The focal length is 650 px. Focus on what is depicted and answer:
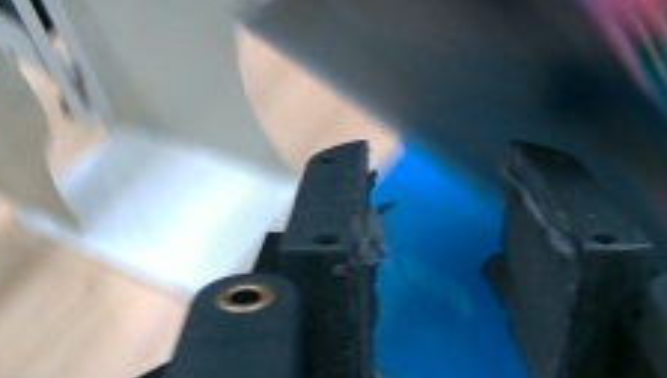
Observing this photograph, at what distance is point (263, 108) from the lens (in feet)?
1.316

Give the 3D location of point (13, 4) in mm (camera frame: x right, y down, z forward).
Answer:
(-157, -91, 336)

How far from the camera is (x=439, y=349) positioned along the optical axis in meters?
0.240

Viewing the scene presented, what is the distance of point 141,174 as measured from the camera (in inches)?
14.47

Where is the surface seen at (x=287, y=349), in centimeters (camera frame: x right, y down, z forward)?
(-0.5, 1.7, 6.7)

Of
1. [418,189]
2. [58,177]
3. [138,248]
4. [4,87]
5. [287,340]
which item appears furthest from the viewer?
[58,177]

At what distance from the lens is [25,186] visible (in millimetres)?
311

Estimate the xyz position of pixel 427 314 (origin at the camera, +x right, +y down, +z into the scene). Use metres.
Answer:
(0.037, 0.050, 0.251)

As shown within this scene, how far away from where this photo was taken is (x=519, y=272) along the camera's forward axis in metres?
0.101

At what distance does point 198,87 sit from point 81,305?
119mm

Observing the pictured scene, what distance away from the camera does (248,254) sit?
1.033 feet

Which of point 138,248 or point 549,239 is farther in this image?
point 138,248

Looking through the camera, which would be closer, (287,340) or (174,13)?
(287,340)

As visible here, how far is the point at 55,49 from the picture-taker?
353 mm

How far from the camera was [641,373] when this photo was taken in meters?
0.077

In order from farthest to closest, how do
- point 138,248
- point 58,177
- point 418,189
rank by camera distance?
1. point 58,177
2. point 138,248
3. point 418,189

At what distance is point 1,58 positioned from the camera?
0.241m

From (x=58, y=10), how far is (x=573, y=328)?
1.088ft

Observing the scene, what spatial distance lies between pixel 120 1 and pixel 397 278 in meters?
0.188

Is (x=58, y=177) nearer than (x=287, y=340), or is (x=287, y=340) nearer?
(x=287, y=340)

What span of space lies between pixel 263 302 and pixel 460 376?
17.4 centimetres

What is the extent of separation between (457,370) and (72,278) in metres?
0.193

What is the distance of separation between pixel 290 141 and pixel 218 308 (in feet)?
0.999
